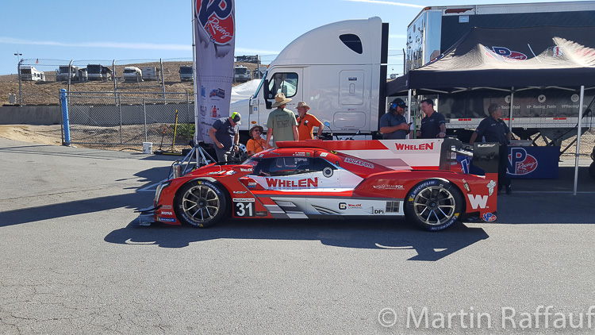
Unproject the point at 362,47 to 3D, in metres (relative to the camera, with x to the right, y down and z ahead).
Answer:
(1.56, -2.87, 10.28)

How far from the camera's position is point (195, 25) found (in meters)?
9.00

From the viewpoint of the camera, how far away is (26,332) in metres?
3.01

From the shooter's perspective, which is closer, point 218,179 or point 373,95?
point 218,179

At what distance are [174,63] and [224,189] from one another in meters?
58.7

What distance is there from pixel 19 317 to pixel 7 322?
0.30ft

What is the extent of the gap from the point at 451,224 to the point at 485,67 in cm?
390

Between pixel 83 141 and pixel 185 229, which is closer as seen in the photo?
pixel 185 229

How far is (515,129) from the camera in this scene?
11273mm

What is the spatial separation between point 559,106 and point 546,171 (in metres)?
1.82

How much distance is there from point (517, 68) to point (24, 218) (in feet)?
28.1

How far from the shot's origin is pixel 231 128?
27.7 ft

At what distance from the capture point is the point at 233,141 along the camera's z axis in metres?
8.75

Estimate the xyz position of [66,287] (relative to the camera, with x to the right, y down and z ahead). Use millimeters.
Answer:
(-2021, 1051, 3768)

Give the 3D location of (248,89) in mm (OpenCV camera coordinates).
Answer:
(-2122, -3399, 18750)

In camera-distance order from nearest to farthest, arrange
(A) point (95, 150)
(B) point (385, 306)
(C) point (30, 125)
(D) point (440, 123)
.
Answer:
(B) point (385, 306) < (D) point (440, 123) < (A) point (95, 150) < (C) point (30, 125)

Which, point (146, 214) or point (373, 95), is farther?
point (373, 95)

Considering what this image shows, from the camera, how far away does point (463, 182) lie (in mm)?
5480

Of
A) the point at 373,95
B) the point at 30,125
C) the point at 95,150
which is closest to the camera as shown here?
the point at 373,95

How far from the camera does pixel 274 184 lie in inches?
229

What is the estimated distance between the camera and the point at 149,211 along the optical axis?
20.1ft

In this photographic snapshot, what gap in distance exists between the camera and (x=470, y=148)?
21.2 feet

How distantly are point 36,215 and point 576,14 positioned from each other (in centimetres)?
1290
